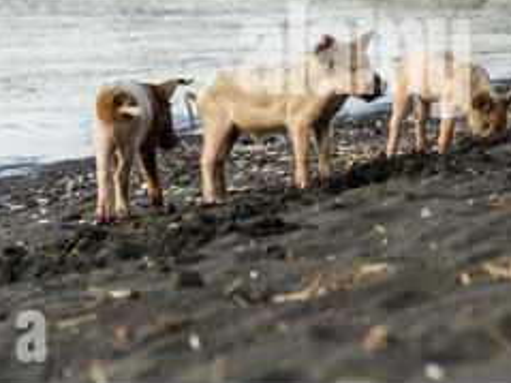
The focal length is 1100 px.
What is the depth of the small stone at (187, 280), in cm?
516.0
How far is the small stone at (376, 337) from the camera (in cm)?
421.5
